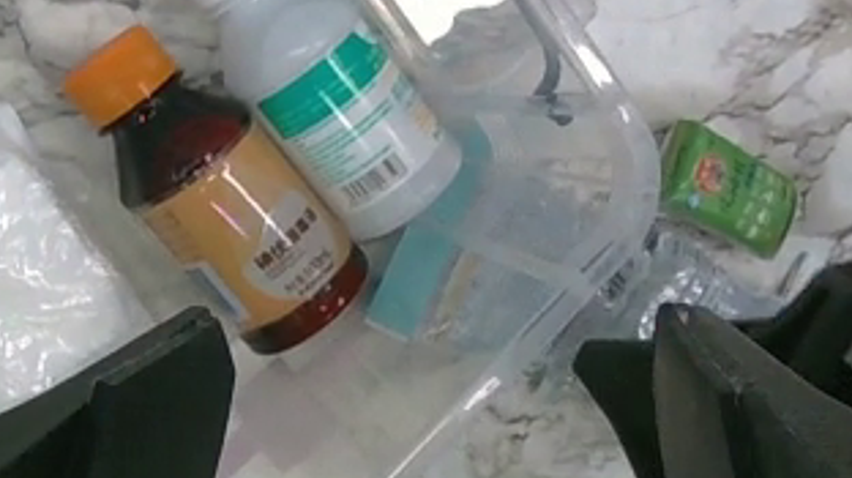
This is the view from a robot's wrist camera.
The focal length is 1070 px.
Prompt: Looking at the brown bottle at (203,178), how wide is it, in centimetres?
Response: 4.0 centimetres wide.

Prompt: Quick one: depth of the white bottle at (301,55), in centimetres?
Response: The white bottle at (301,55) sits about 30.2 centimetres away.

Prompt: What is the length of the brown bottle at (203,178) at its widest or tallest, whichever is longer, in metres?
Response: Best guess, 0.098 metres.

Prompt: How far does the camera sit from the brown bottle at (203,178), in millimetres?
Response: Roughly 292 millimetres from the viewpoint.

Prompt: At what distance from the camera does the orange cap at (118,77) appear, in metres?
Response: The orange cap at (118,77) sits about 0.287 metres away.

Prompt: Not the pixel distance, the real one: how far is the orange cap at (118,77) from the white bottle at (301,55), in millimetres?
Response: Close to 50 millimetres.

